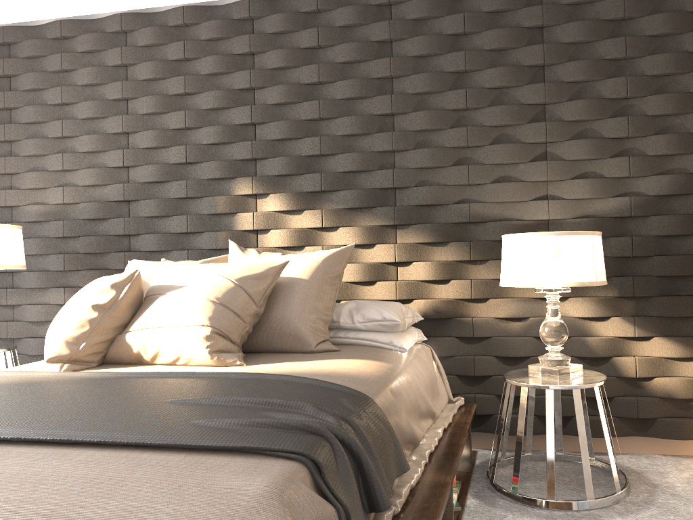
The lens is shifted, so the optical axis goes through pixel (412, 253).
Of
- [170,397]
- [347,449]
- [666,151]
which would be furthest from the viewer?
[666,151]

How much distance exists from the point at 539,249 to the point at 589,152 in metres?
0.81

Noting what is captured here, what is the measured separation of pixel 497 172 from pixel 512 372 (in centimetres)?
103

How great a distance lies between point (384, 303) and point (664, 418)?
149 cm

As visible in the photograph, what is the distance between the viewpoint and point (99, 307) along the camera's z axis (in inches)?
89.9

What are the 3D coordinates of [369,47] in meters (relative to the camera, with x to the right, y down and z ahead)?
(-0.23, -1.12, 3.21)

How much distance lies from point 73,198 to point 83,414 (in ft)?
8.06

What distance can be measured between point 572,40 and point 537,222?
3.07 feet

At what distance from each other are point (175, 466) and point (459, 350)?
2.02 meters

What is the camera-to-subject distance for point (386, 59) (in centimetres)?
319

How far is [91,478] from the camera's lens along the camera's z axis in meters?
1.20

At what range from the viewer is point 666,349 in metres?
2.91

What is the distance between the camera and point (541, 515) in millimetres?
2305

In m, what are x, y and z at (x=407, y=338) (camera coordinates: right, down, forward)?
(-0.02, 0.39, 2.75)

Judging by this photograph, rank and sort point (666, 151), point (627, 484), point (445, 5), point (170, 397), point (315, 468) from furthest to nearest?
point (445, 5) → point (666, 151) → point (627, 484) → point (170, 397) → point (315, 468)

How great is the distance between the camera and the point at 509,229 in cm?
305

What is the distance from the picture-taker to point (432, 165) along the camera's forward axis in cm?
313

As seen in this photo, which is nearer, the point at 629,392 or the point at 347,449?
the point at 347,449

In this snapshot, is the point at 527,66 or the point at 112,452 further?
the point at 527,66

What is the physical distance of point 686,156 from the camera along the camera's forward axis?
9.61 ft

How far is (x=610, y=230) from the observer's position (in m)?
2.98

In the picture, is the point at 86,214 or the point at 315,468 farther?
the point at 86,214

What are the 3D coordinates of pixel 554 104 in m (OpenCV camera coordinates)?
(0.73, -0.77, 3.06)
